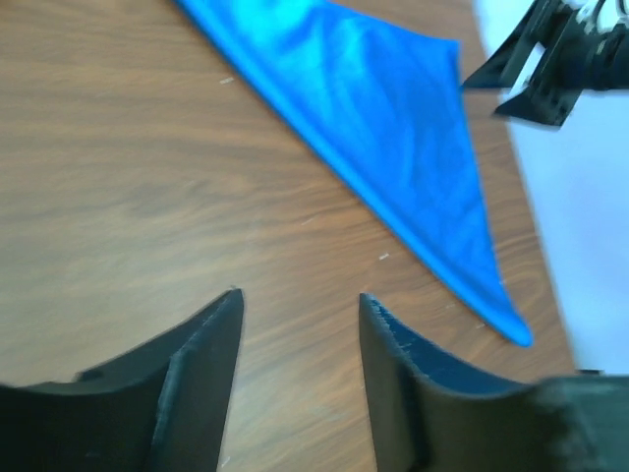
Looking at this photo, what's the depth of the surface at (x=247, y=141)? Looks like 0.364 meters.
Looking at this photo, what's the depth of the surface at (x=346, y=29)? Looks like 0.473 meters.
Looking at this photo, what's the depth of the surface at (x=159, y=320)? Looks like 0.290 meters.
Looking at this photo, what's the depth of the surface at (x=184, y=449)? Looks like 0.081 meters.
